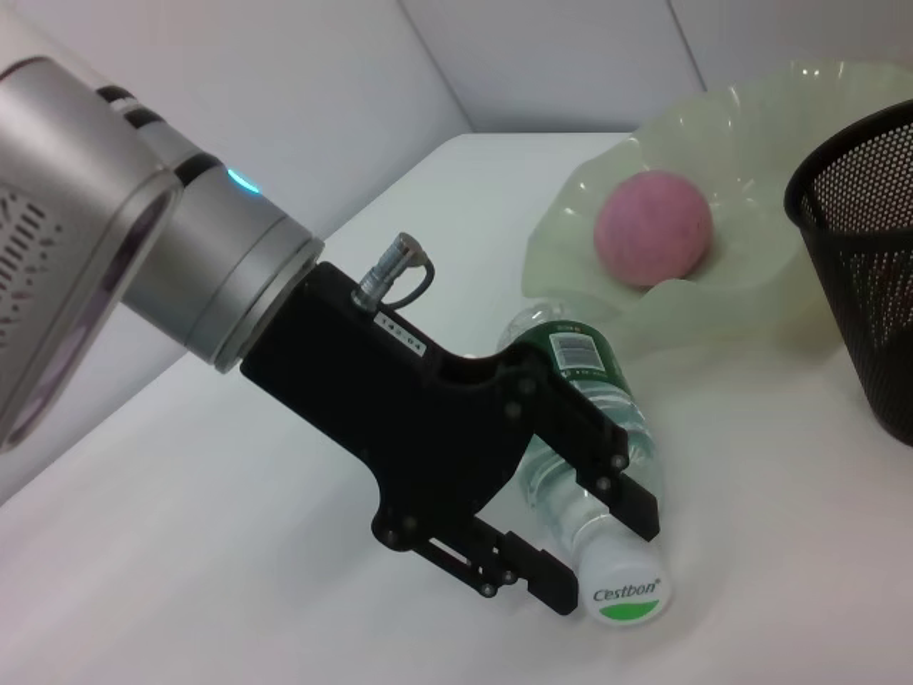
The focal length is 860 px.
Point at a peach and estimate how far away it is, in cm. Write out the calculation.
Pixel: (655, 227)
Edge pixels: (595, 246), (709, 209)
Size in the image = sqrt((709 - 595)^2 + (246 - 209)^2) = 120 px
Real size ≈ 6.6 cm
Distance from the camera = focal length * real size / size in the image = 860 * 6.6 / 120 = 47.3 cm
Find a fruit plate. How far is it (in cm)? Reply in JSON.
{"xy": [742, 143], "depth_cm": 52.6}
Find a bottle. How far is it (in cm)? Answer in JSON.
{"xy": [578, 364], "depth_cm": 39.1}
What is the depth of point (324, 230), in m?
0.904
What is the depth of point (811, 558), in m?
0.320
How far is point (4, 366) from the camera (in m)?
0.230
